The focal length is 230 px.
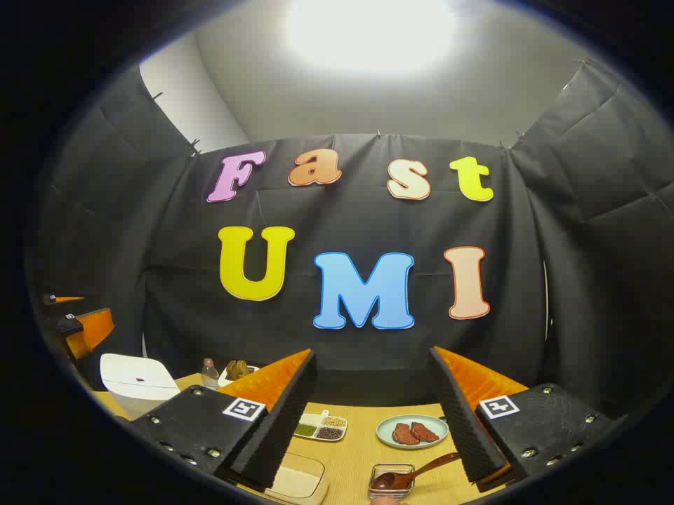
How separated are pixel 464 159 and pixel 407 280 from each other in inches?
28.10

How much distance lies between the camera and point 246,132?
2.160 metres

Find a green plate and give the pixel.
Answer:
(385,431)

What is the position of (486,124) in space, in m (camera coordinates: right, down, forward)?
(1.327, -1.402, 1.429)

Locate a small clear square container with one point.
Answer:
[375,473]

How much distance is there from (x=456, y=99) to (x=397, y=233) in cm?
168.2

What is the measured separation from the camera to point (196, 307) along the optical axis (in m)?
0.795

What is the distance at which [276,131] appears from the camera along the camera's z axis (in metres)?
2.141

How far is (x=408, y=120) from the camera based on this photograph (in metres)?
1.720

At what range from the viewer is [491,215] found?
754mm

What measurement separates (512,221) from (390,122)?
1696 mm

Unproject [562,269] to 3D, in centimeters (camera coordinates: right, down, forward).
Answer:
(81.0, 6.9, 50.6)

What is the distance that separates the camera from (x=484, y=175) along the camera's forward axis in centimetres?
81.6

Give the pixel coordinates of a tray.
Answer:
(299, 481)

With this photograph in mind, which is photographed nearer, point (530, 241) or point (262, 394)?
point (262, 394)

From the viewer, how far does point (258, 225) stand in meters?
0.849

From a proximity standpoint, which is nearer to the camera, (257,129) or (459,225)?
(459,225)

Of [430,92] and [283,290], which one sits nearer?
[283,290]

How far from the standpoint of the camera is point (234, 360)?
729 millimetres

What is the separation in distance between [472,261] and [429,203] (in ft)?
1.034
